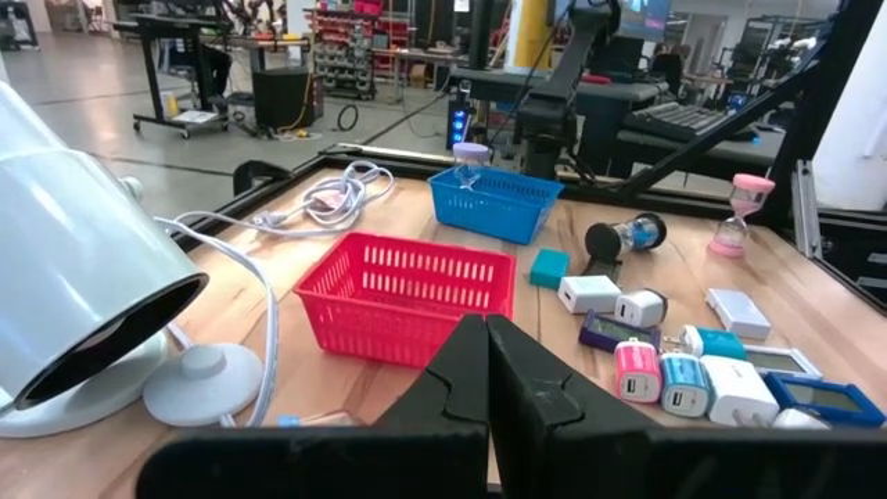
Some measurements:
Which has less clearance from the photo's bottom edge, the blue digital clock or the teal block near (x=552, y=261)? Answer in JSON. -> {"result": "the blue digital clock"}
If the wrist camera rolled 180 degrees about its lens axis, on which side of the teal block near (x=552, y=261) would the blue digital clock appear, left or right? Answer in JSON. -> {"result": "left"}
Gust hitting the blue digital clock on its outward-facing side: would it move right or left in the photo? Answer in JSON. -> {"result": "left"}
Reading the photo as a north-up map, which of the blue digital clock or the teal block near (x=552, y=261) would you reach first when walking in from its northern edge? Answer in JSON. -> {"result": "the teal block"}
